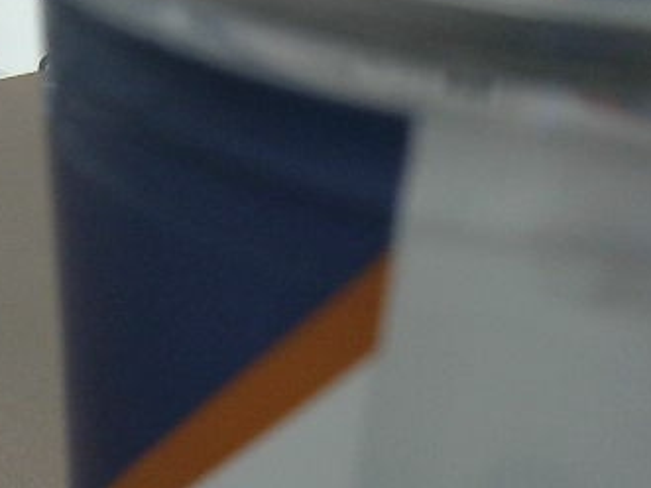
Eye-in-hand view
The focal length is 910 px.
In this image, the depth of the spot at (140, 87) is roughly 157 mm.
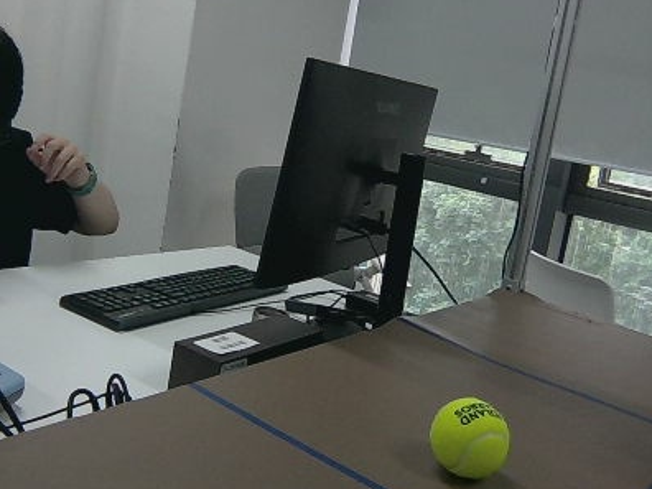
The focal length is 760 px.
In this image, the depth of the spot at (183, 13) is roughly 2261 mm.
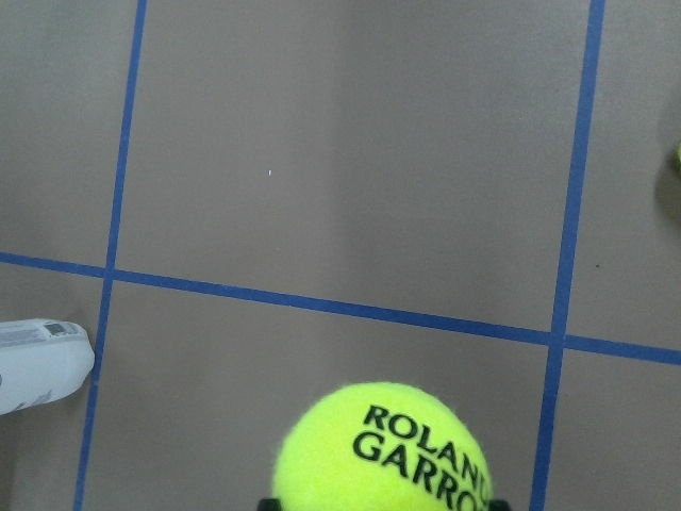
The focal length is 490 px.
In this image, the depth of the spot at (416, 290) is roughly 387 mm.
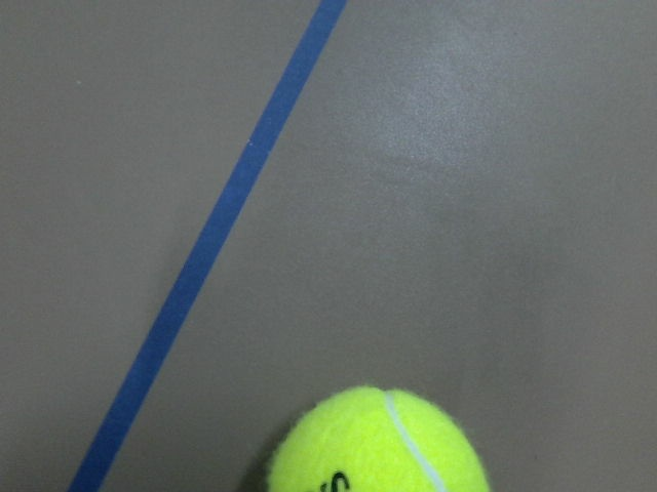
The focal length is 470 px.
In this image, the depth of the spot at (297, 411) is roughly 184 mm.
